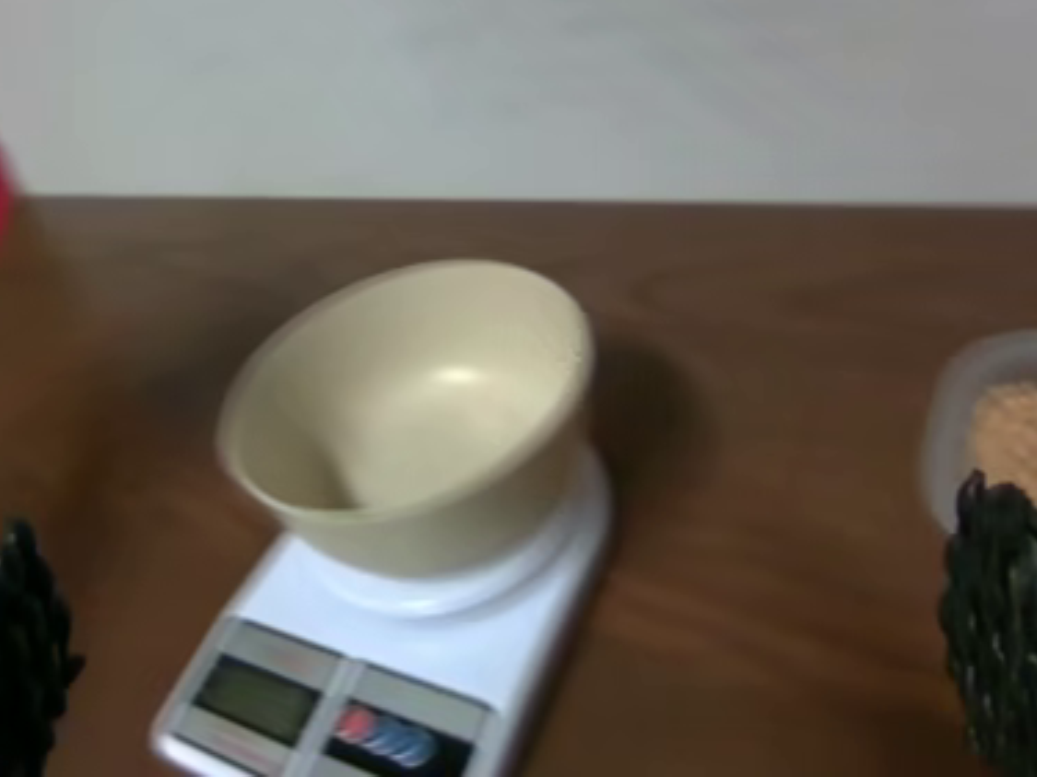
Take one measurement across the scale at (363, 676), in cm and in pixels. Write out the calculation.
True size ≈ 19.5 cm
Edges: (155, 720), (578, 602)
Size in the image = √((578 - 155)² + (720 - 602)²) = 439 px
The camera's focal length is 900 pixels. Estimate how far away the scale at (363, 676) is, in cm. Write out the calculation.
Depth = focal length · true size / size in the image = 900 · 19.5 / 439 = 40.0 cm
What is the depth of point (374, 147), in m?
0.763
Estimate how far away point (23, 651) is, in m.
0.090
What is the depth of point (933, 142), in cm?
55.2
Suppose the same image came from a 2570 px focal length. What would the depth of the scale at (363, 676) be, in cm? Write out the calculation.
Depth = focal length · true size / size in the image = 2570 · 19.5 / 439 = 114.2 cm
